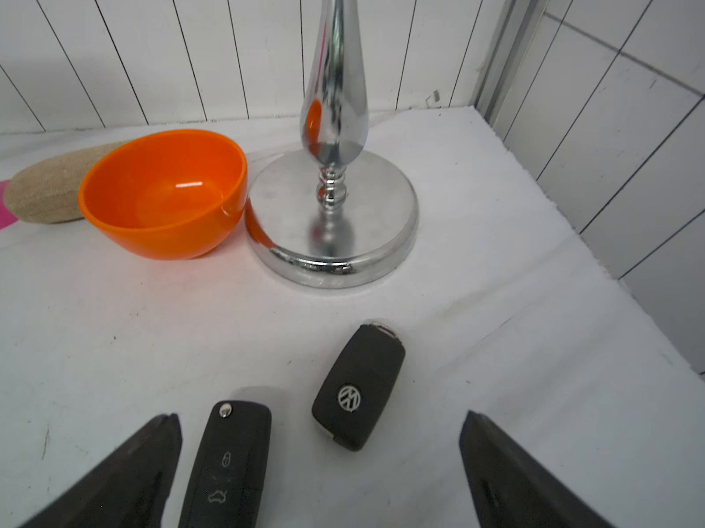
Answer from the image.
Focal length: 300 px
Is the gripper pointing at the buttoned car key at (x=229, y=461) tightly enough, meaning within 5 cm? No.
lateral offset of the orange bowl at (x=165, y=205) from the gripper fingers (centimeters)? 13.3 cm to the left, more or less.
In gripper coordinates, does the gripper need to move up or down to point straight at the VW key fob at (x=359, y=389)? Move the gripper down.
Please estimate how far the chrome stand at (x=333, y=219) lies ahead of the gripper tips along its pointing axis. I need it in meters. Around 0.168 m forward.
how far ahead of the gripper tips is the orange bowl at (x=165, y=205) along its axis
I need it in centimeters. 18.3 cm from the fingertips.
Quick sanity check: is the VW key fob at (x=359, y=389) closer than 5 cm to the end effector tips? No.
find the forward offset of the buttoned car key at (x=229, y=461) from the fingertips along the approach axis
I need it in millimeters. That'd be 25 mm.
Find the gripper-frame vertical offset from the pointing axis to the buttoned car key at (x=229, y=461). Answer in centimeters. It's 5.6 cm down in the gripper's frame.
